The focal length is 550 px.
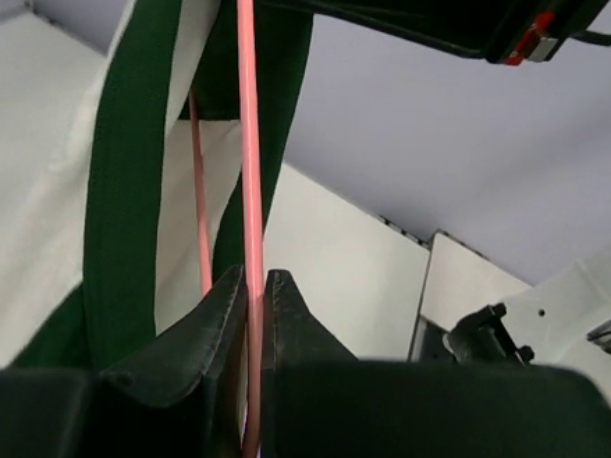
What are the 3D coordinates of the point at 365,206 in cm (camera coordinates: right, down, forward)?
(9.4, -3.6, 86.9)

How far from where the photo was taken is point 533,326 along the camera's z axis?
20.00 inches

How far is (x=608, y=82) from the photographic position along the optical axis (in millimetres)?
663

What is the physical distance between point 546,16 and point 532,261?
0.73 metres

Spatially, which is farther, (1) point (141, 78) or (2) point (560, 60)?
(2) point (560, 60)

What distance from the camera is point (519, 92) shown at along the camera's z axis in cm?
70.1

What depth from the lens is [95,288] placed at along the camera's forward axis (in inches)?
6.31

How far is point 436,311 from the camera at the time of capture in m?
0.73

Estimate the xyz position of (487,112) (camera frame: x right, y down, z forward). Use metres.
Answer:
(0.240, -0.155, 0.728)

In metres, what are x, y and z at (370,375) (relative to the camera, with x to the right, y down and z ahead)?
(0.004, 0.009, 0.034)

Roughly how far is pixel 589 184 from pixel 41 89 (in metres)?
0.74

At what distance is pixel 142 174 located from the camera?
16.4cm

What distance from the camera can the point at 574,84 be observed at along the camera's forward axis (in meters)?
0.68

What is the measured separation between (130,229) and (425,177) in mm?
690

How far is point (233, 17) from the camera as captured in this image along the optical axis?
17.3cm

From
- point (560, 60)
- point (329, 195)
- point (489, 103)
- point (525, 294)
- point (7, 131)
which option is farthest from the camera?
point (329, 195)

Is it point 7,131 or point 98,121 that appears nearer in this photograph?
point 98,121

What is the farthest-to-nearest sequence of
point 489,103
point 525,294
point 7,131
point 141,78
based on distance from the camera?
point 489,103
point 7,131
point 525,294
point 141,78

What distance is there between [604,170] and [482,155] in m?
0.15

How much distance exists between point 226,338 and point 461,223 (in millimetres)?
784

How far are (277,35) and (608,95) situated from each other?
2.064 feet

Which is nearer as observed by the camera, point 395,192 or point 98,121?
point 98,121

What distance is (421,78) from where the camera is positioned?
0.73 m
